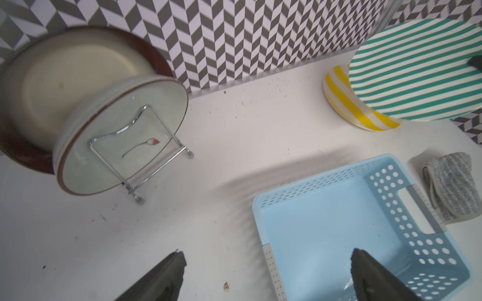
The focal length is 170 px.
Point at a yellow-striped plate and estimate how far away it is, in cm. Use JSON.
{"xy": [347, 103], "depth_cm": 48.3}
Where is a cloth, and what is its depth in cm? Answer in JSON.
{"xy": [447, 170], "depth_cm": 40.7}
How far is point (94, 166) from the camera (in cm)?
21.3
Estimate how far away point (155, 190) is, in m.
0.32
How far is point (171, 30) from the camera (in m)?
0.32
